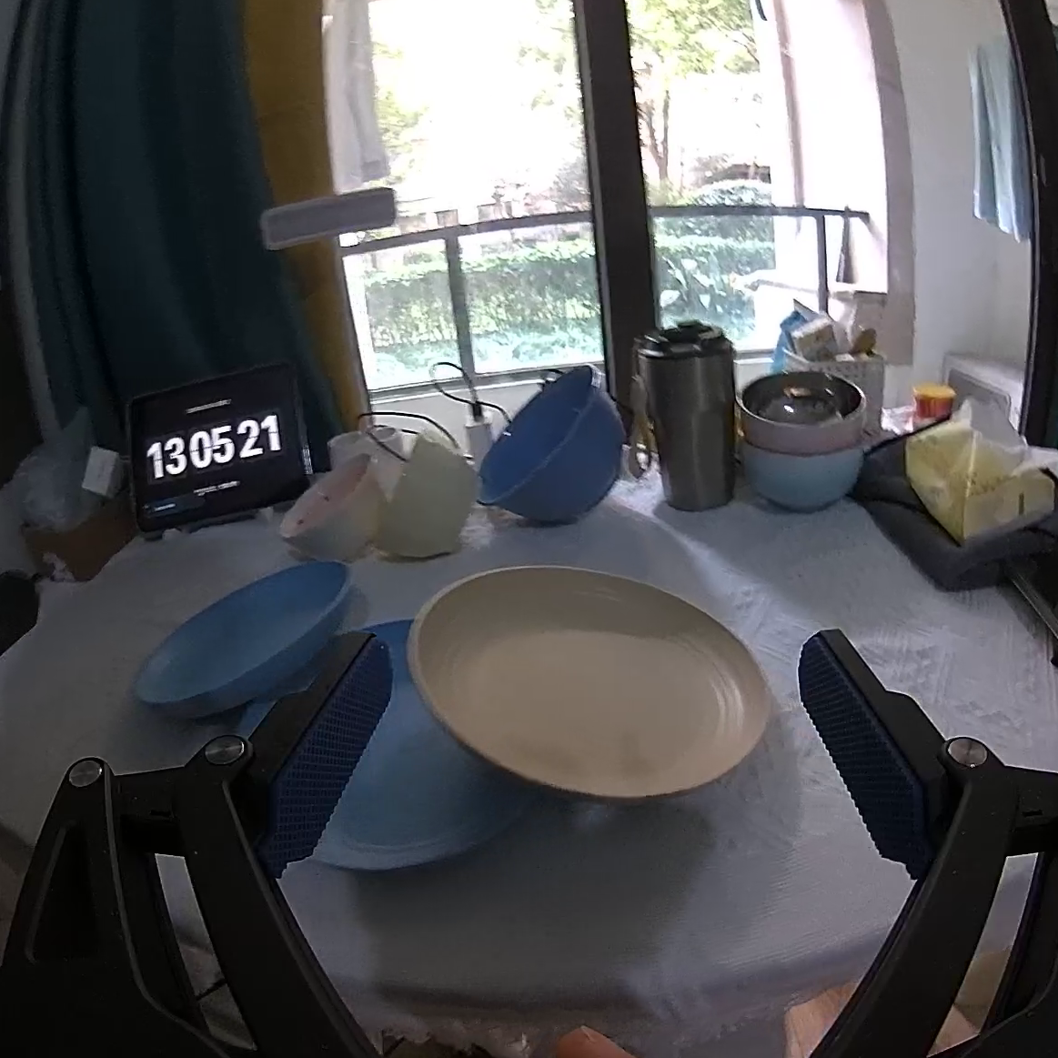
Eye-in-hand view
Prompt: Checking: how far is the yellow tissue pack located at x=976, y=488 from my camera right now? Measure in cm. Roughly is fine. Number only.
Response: 35

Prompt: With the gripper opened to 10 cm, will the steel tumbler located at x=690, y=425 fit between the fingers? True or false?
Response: True.

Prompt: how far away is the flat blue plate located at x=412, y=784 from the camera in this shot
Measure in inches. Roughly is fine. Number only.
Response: 10

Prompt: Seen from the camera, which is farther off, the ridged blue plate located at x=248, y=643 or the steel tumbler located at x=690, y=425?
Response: steel tumbler

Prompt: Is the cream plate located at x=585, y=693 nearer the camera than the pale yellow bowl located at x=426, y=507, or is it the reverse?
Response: cream plate

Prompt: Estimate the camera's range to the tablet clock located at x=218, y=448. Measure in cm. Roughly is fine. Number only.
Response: 57

